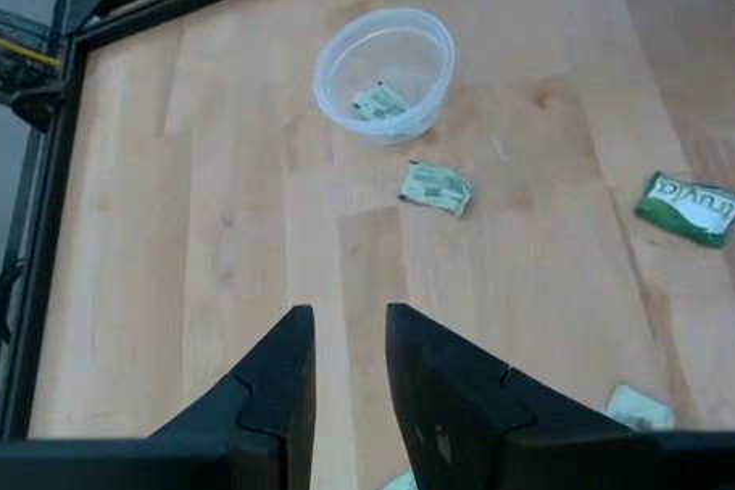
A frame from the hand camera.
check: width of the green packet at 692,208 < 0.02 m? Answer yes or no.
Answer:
No
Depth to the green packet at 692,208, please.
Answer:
Somewhere near 314 mm.
